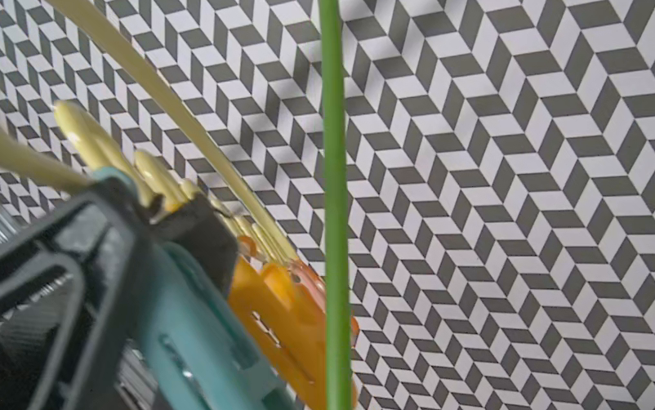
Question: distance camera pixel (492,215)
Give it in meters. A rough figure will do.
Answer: 0.53 meters.

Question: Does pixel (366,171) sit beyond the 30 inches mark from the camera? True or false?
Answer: False

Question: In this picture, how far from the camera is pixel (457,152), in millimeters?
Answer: Close to 521 millimeters.

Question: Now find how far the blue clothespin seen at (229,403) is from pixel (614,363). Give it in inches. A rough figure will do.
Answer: Around 21 inches.

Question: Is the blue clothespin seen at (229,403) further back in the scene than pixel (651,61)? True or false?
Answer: False

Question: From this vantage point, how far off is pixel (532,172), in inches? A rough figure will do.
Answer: 20 inches, roughly.

